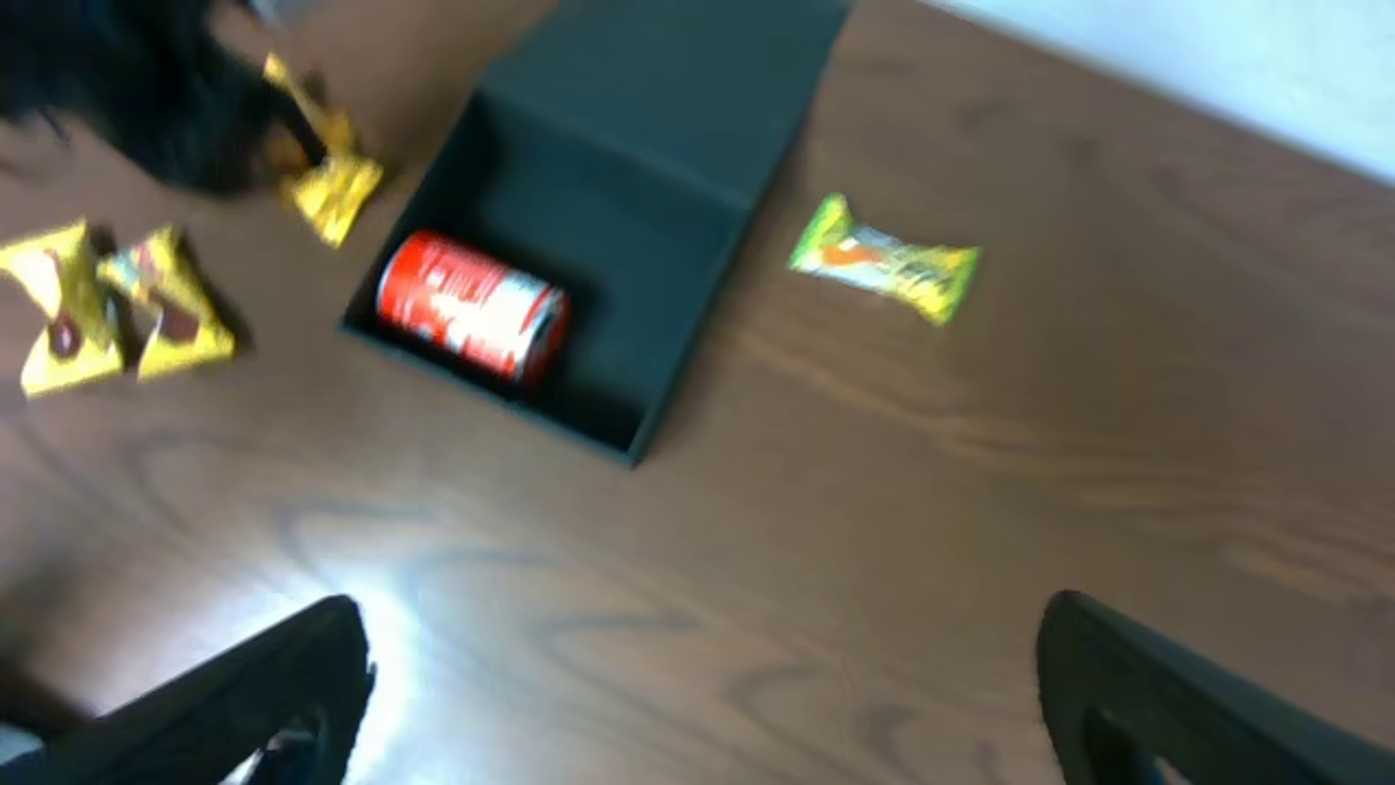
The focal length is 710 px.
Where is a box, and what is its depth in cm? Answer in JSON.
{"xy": [626, 127], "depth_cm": 46.2}
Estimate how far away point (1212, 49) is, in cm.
54.3
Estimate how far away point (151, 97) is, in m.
0.29
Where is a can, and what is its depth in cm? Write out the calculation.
Pixel: (458, 297)
Edge pixels: (386, 266), (558, 345)
Size in pixels = √((558 − 386)² + (345 − 266)²) = 189 px
Real size ≈ 11.8 cm
Distance from the camera = focal length × real size ÷ size in pixels = 710 × 11.8 ÷ 189 = 44.3 cm
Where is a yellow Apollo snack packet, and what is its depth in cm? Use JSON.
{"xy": [75, 356], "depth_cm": 45.5}
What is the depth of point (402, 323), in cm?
45.1
